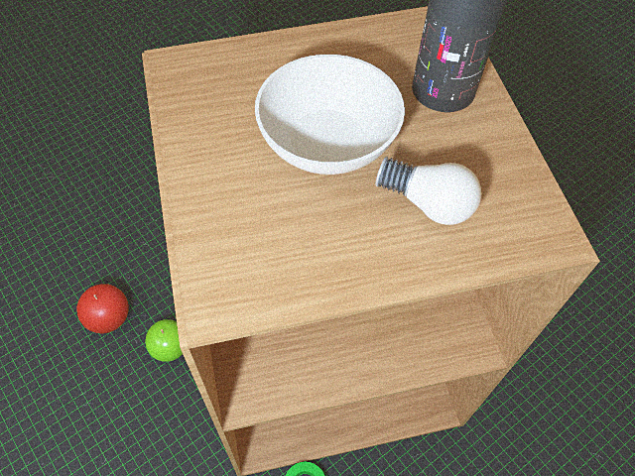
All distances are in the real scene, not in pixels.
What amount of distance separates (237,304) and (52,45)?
104.4cm

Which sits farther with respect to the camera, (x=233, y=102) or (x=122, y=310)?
(x=122, y=310)

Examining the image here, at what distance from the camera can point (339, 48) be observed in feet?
1.96

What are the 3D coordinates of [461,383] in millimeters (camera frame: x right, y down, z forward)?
(190, 192, 834)

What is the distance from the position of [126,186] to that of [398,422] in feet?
1.97

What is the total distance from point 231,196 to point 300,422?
1.539ft

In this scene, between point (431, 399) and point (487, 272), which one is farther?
point (431, 399)

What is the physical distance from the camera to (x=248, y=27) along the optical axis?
130.2cm

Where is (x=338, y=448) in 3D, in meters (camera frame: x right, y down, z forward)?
(0.029, 0.287, 0.854)

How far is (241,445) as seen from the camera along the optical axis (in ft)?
2.80

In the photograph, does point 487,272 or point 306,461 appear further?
point 306,461

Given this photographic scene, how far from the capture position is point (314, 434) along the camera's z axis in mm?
863

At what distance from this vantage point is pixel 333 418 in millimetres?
875

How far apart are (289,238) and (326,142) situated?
98mm

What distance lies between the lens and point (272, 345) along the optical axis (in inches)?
26.95

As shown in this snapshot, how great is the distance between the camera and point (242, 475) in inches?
32.79

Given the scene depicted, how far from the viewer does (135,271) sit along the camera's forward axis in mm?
995
